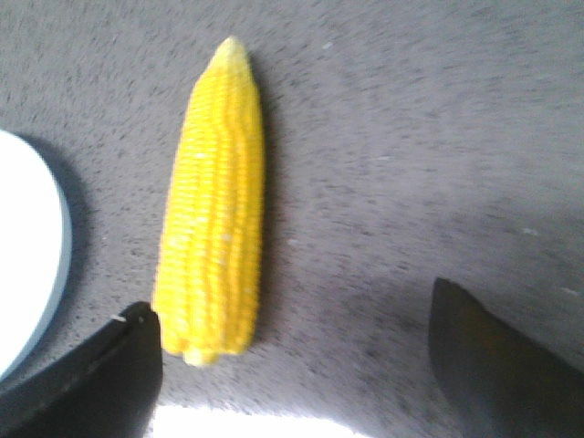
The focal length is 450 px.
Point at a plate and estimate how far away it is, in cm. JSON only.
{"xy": [35, 221], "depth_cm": 28.4}
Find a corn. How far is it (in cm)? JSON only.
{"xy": [207, 276], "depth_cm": 20.8}
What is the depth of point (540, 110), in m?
0.243
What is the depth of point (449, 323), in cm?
10.5
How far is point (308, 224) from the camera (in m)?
0.253
